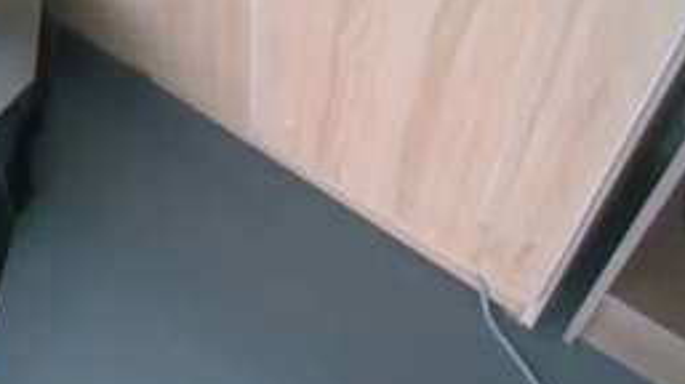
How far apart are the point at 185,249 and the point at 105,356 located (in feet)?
0.64

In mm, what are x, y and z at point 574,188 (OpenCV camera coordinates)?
(241, -2, 959)

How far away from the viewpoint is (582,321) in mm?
1160

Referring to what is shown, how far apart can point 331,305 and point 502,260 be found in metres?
0.25

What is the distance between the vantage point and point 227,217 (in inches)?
50.73

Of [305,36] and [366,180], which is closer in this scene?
[305,36]

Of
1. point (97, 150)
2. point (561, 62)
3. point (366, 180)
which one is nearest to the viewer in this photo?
point (561, 62)

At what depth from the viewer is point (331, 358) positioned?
117.0 centimetres

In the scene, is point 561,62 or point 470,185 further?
point 470,185

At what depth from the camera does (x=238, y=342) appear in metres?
1.17

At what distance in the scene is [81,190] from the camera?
4.230ft

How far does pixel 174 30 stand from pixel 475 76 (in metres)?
0.45

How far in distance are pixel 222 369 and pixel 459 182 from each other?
388 mm

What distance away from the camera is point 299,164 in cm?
121.6

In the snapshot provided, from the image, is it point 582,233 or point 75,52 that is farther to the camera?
point 75,52

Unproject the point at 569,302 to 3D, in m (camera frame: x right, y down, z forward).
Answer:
(0.299, 0.150, 1.212)

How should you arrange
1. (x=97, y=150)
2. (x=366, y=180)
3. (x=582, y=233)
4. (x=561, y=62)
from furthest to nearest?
(x=97, y=150), (x=366, y=180), (x=582, y=233), (x=561, y=62)

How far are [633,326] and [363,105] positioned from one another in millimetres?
432

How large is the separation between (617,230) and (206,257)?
0.54m

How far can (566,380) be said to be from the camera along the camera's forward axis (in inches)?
46.86

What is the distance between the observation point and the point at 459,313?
48.61 inches

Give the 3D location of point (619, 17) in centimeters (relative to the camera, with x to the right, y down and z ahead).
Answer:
(23.7, -14.9, 79.8)

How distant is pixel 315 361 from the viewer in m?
1.17
